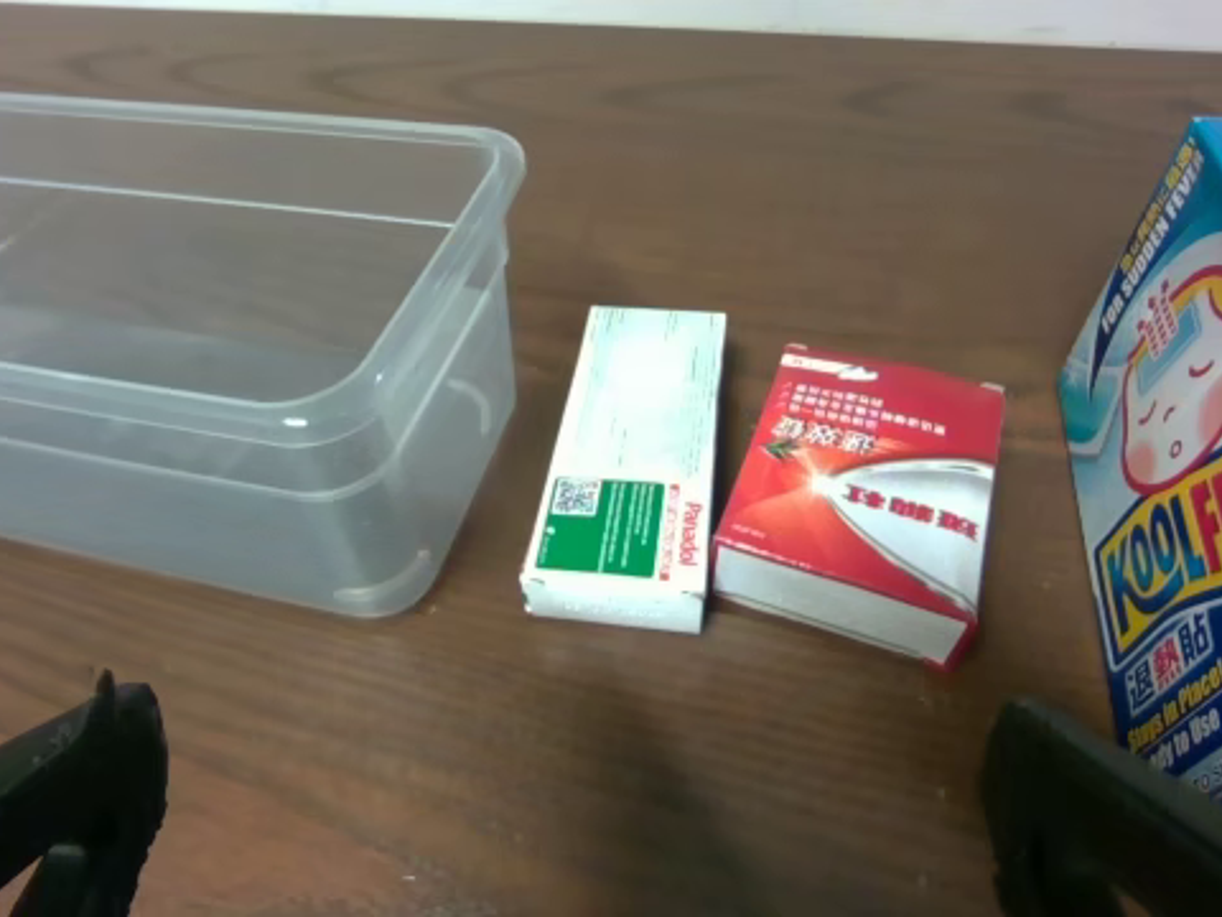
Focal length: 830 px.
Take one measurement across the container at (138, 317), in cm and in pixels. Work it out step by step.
Real size: about 15.7 cm
Opposite edges: (117, 560), (148, 105)
Apparent size = sqrt((148 - 117)^2 + (560 - 105)^2) = 456 px
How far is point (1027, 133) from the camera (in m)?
0.423
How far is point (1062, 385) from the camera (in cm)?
29.5
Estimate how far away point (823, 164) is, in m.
0.416
